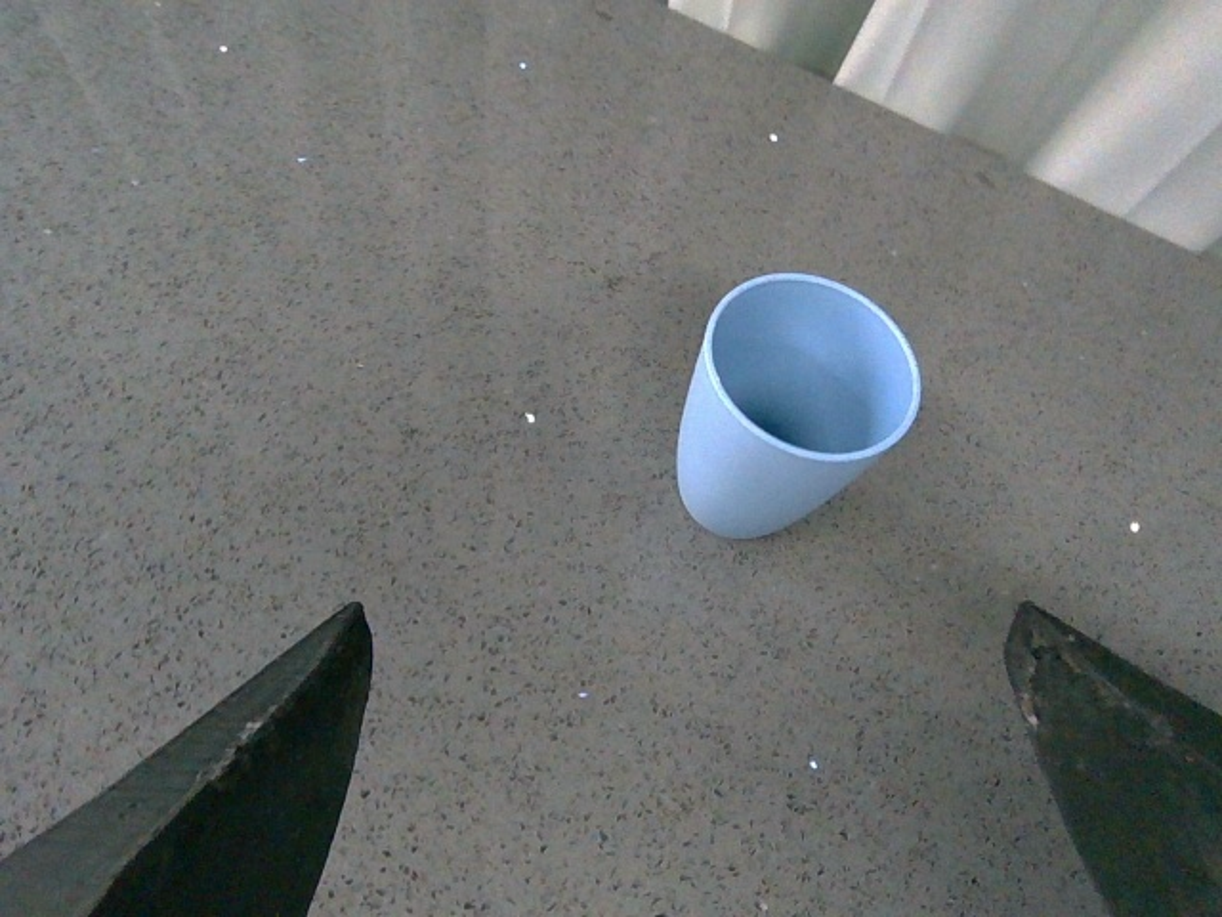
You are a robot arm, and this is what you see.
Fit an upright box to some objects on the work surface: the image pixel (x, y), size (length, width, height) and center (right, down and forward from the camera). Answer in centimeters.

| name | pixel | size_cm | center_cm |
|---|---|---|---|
| light blue cup | [800, 383] | [8.0, 7.7, 10.6] | [6.3, -0.7, 30.9] |

